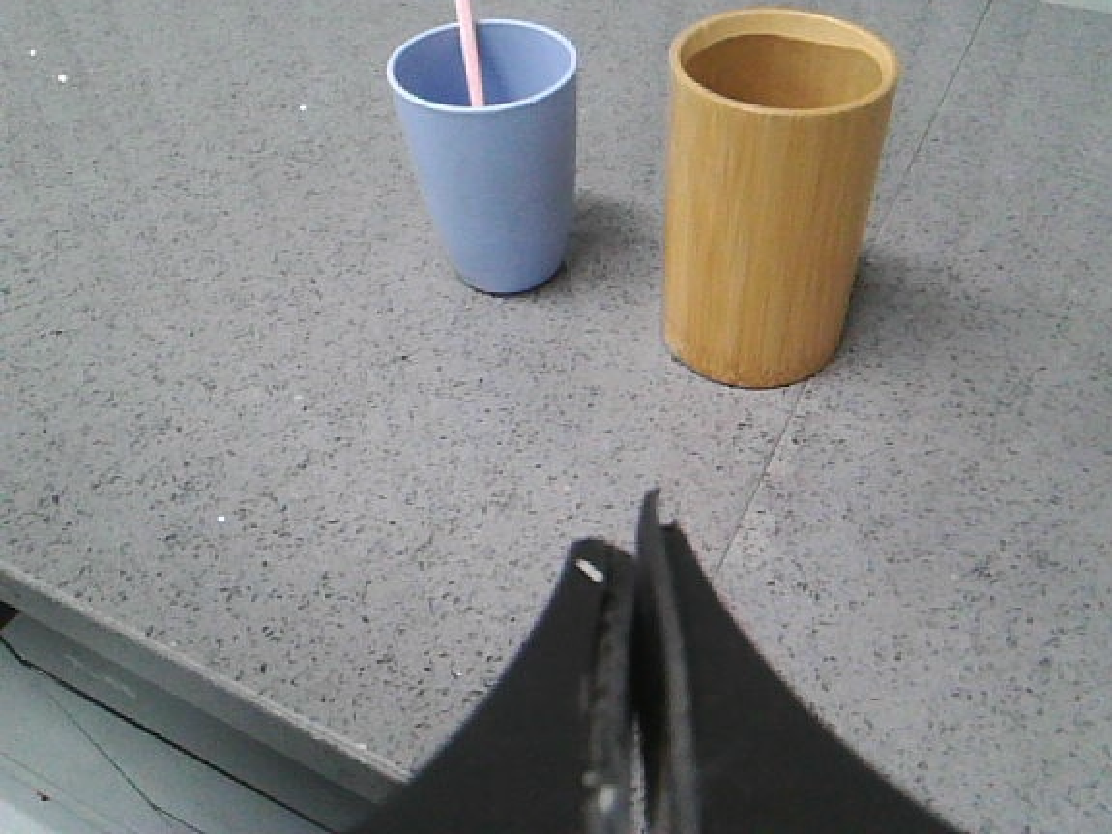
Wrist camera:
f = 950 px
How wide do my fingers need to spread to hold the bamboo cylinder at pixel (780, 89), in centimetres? Around 7.6 centimetres across.
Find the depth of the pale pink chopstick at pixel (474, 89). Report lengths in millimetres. That's 422 millimetres.
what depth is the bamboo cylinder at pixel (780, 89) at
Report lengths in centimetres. It's roughly 38.5 centimetres from the lens.
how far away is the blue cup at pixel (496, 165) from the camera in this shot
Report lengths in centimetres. About 38.4 centimetres.
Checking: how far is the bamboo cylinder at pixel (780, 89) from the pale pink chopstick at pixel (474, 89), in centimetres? The distance is about 13.4 centimetres.
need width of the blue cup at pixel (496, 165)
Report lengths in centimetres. Something like 6.8 centimetres.
